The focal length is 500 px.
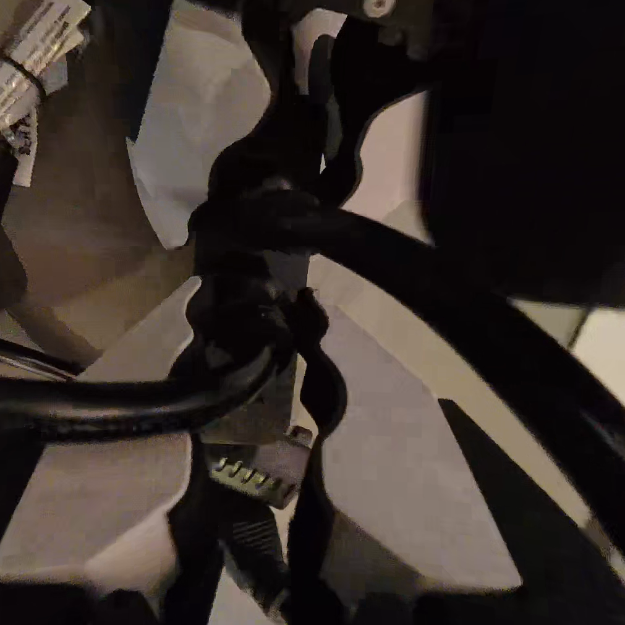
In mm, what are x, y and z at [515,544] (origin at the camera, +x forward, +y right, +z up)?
(70, 27, -32)

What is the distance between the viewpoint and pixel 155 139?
129mm

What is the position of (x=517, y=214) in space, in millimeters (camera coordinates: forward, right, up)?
(44, 16, 8)

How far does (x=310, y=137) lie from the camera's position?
6.47 inches

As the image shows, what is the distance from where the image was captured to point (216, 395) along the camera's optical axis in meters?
0.090

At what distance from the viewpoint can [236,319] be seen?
12.0 centimetres

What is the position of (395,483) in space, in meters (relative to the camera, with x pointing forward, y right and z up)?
(0.077, 0.012, -0.026)

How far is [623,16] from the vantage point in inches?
1.45

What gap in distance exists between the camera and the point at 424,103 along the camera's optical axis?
0.428 feet

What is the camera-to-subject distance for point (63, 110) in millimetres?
156

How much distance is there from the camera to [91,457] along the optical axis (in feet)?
0.244

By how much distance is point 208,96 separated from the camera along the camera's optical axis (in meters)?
0.119
